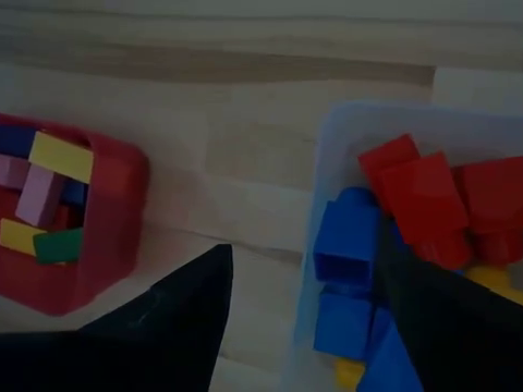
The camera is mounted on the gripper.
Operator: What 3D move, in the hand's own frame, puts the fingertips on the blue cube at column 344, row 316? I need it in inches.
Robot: Right: 1.1 inches / down: 3.3 inches / forward: 3.0 inches.
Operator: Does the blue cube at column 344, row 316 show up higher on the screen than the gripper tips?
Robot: No.
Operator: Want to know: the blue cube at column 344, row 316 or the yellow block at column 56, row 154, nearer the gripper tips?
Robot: The blue cube.
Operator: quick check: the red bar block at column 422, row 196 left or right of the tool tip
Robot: Right.
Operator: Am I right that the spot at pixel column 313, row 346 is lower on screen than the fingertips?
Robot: Yes.
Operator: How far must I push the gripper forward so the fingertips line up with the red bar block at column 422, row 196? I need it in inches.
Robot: 2.8 inches.
